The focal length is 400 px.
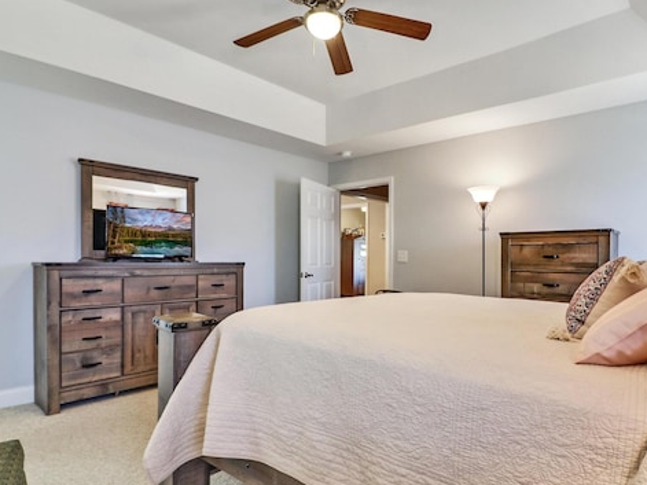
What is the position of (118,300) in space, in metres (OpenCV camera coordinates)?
(-1.53, 0.44, 3.22)

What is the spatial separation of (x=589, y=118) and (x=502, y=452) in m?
3.32

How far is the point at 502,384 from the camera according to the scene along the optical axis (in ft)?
2.88

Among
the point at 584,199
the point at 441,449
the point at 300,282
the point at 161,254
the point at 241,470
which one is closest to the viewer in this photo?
the point at 441,449

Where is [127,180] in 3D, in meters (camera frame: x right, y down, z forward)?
(-1.65, -0.52, 3.67)

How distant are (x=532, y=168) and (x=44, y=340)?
161 inches

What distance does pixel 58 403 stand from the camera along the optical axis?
2932mm

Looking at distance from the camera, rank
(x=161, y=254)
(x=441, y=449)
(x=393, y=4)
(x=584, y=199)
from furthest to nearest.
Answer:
(x=161, y=254) > (x=584, y=199) > (x=393, y=4) > (x=441, y=449)

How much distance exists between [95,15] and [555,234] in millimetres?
3592

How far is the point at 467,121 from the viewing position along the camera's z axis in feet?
11.5

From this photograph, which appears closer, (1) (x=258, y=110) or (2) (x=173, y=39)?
(2) (x=173, y=39)

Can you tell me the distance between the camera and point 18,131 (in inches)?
128

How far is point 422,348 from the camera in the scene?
1.15m

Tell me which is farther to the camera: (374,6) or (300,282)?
(300,282)

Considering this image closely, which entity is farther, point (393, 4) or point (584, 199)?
point (584, 199)

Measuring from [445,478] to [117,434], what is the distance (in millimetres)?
2279

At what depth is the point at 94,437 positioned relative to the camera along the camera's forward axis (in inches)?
97.8

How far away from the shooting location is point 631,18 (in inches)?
95.2

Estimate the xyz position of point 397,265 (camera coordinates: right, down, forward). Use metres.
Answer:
(0.87, 0.27, 4.54)

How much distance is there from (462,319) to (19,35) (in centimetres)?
313

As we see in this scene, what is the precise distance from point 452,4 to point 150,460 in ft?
9.64

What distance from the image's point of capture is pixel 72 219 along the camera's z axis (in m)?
3.45

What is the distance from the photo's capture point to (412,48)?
10.2 feet
